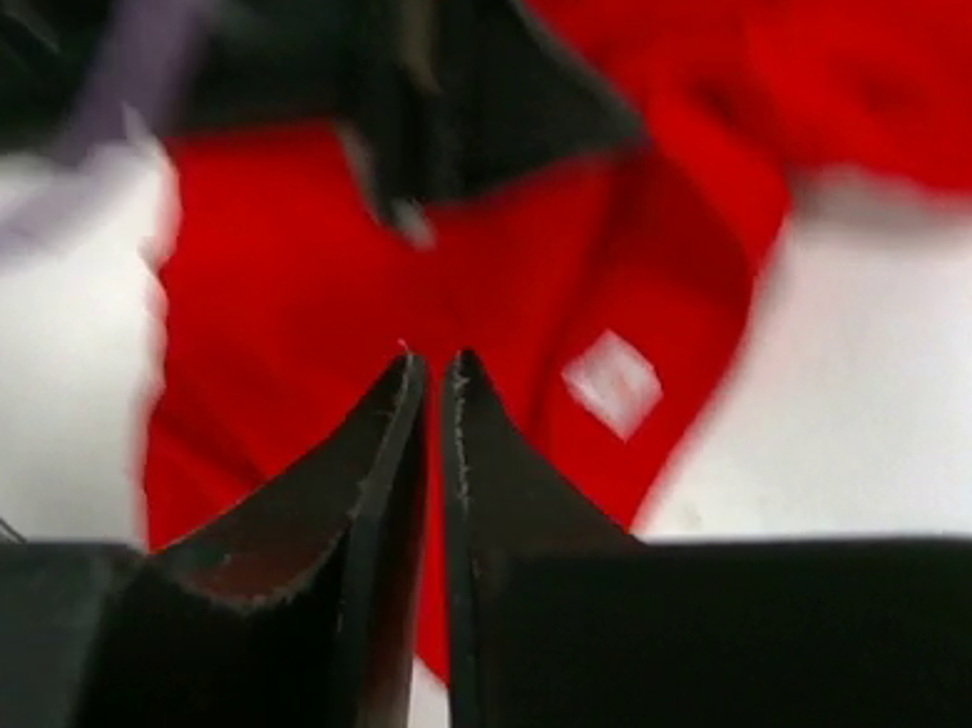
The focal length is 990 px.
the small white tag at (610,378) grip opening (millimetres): 32
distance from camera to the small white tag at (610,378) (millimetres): 367
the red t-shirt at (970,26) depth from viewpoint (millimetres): 376
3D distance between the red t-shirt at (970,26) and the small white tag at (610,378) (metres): 0.20
